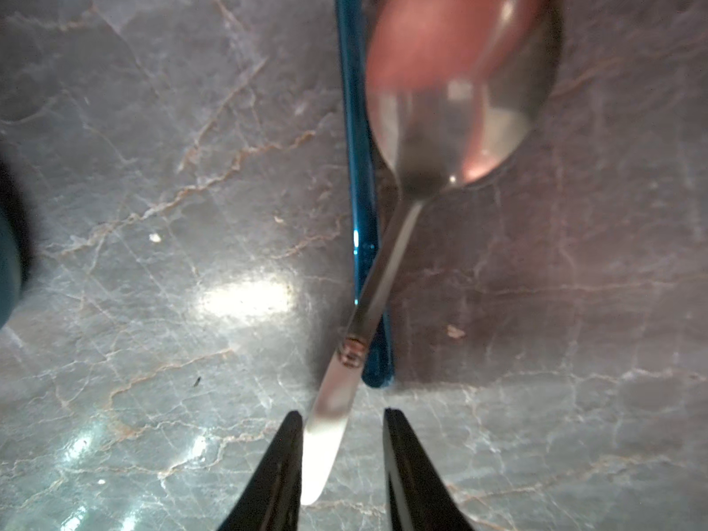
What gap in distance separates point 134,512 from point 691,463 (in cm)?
23.7

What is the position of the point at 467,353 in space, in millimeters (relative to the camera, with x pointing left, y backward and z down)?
(-37, -100, 27)

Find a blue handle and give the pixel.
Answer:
[359, 184]

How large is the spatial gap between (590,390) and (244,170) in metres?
0.13

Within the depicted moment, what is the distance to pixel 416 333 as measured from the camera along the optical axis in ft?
0.32

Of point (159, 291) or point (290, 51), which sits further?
point (159, 291)

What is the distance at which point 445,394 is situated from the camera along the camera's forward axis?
4.21 inches

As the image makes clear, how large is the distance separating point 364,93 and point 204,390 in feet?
0.35

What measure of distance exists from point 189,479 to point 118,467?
0.03 meters

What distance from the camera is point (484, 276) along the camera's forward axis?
89 millimetres

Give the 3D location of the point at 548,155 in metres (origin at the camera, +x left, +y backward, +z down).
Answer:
(-0.048, -0.075, -0.025)

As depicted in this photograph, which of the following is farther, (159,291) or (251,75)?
(159,291)

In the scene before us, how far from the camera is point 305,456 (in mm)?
97

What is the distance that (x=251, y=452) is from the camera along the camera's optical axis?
123 millimetres

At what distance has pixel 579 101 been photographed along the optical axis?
7.1 centimetres

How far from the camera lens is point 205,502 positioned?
13.8 cm

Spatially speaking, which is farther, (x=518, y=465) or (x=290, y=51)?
(x=518, y=465)

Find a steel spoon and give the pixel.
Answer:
(382, 271)

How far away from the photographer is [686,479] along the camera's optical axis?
120 mm
